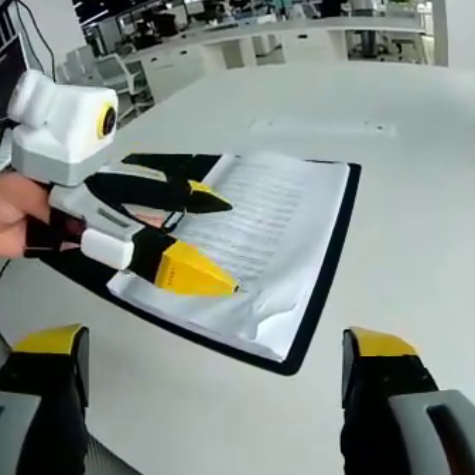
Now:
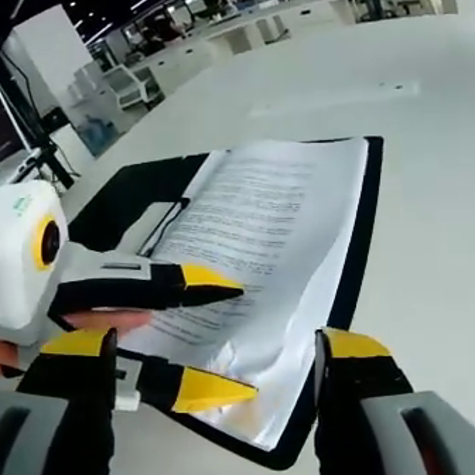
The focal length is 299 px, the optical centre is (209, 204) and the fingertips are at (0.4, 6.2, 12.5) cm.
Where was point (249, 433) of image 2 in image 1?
[257, 346]
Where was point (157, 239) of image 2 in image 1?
[177, 218]
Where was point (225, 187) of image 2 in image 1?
[235, 183]
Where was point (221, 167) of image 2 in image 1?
[232, 168]
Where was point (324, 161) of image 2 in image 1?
[315, 177]
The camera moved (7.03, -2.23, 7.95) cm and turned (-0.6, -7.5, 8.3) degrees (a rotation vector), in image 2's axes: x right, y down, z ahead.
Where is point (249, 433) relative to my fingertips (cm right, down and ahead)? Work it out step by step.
Match in image 1: (257, 346)
Lens distortion: too large to triangulate
Estimated depth ≈ 13.2 cm
Right of the camera ≈ 2.3 cm
Down from the camera ≈ 13.0 cm
Offset = (right, down, depth) − fingertips = (2.3, 13.0, 13.2) − (0.4, 6.2, 12.5) = (1.9, 6.8, 0.7) cm
Would the fingertips close on that exact spot? no
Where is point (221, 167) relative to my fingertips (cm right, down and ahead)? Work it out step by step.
Match in image 1: (232, 168)
Lens distortion: small
Without the rotation = (232, 168) rotated by (0.6, 7.5, -8.3) degrees = (266, 158)
Disparity in x = 266 − 221 = 45 px
Pixels from centre = 266 − 209 = 57 px
Depth = (focal length × move right − pixels from centre × move ahead) ÷ disparity = (299 × 7.03 − 57 × 7.95) ÷ 45 = (2101.97 − 453.15) ÷ 45 = 1648.82 ÷ 45 = 36.6 cm
Right of the camera = (x − centre x) × depth ÷ focal length = (221 − 209) × 36.6 ÷ 299 = 1.5 cm
Down from the camera = (y − centre y) × depth ÷ focal length = (167 − 204) × 36.6 ÷ 299 = -4.5 cm
Offset = (right, down, depth) − fingertips = (1.5, -4.5, 36.6) − (0.4, 6.2, 12.5) = (1.1, -10.7, 24.1) cm
Would the fingertips close on that exact spot? no
